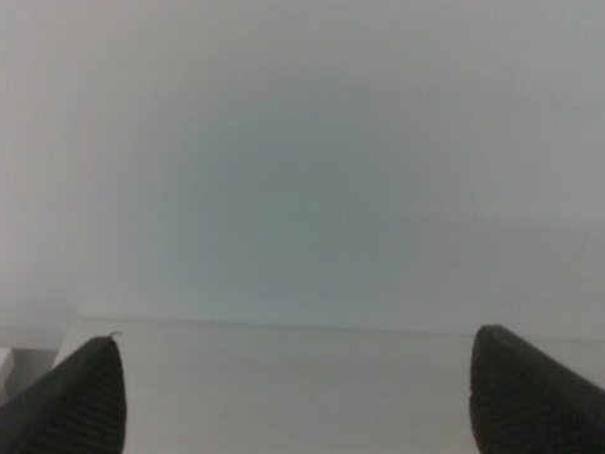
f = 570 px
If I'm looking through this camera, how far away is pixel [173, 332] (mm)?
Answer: 698 millimeters.
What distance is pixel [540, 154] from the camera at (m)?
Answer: Somewhere near 0.620 meters.
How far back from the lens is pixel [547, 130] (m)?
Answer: Close to 0.607 meters.
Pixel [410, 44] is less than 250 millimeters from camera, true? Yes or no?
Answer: No
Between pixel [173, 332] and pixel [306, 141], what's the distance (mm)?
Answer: ~290 millimeters
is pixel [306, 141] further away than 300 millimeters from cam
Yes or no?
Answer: Yes
